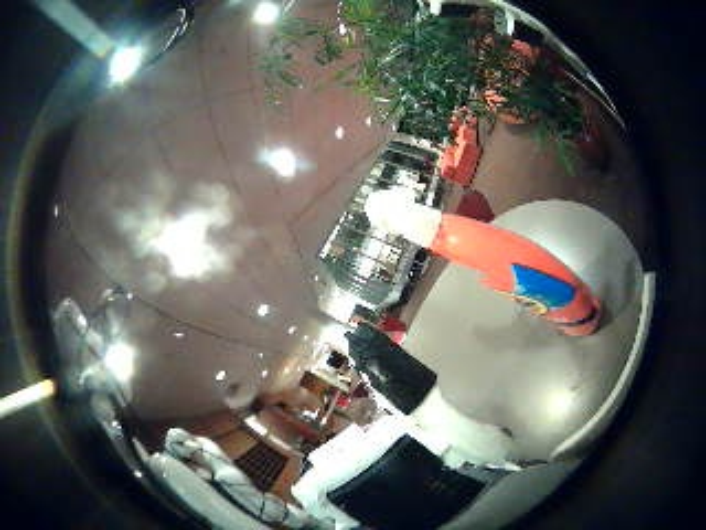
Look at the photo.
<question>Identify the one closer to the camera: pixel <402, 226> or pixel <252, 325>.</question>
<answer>Pixel <402, 226>.</answer>
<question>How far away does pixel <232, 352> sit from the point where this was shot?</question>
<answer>2.66 m.</answer>
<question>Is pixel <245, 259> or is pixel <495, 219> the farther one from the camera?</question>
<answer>Pixel <245, 259>.</answer>
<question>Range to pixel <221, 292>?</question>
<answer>2.16 m.</answer>
